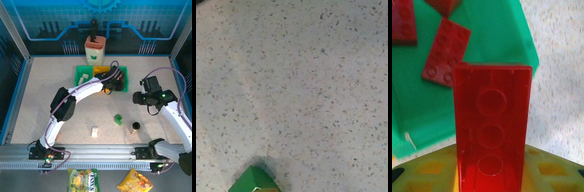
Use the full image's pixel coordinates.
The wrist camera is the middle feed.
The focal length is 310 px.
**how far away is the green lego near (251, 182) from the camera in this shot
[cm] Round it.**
That's 27 cm.

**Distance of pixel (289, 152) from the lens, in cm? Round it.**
Approximately 28 cm.

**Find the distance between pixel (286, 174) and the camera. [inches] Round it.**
11 in or so.

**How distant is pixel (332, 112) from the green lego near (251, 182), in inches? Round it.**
The distance is about 4 in.

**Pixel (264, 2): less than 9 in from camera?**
no

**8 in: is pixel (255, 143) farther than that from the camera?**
yes

